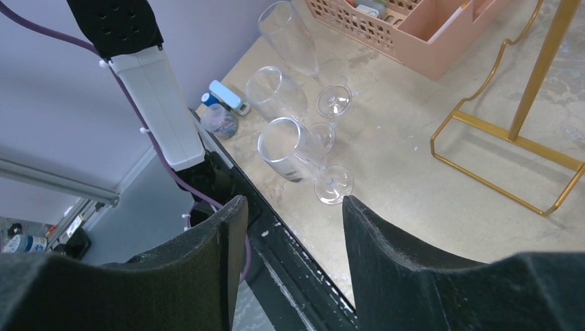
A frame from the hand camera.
The depth of point <390, 52> is 51 centimeters.
Point <34, 125> has a depth from the camera of 59 centimeters.
Point <413, 61> has a depth from the camera of 48 centimeters.
